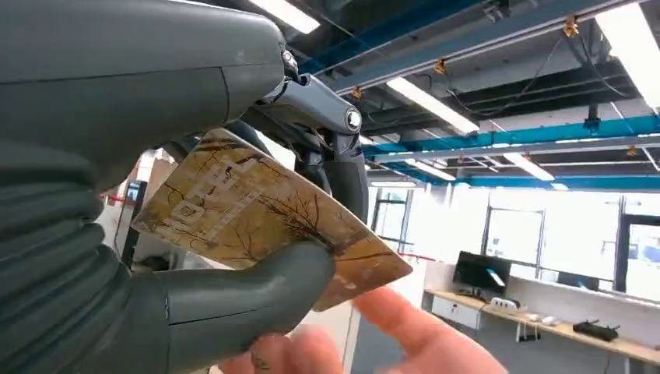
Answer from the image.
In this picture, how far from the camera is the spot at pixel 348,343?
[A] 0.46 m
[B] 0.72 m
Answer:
[A] 0.46 m
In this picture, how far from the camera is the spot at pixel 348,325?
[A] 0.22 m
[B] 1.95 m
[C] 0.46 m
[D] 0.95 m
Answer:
[C] 0.46 m
